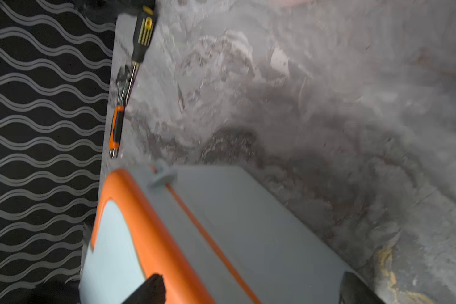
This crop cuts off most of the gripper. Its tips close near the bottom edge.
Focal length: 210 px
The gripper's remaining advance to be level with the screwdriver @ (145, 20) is 37.1 cm.
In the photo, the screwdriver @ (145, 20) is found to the left of the gripper.
